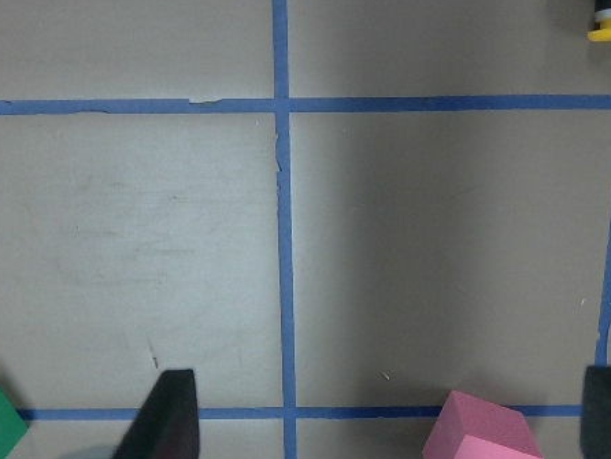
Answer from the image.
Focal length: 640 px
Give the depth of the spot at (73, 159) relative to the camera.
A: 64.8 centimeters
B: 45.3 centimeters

B: 45.3 centimeters

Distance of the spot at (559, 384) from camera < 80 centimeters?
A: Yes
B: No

A: Yes

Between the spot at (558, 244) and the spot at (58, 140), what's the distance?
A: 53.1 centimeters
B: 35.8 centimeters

B: 35.8 centimeters

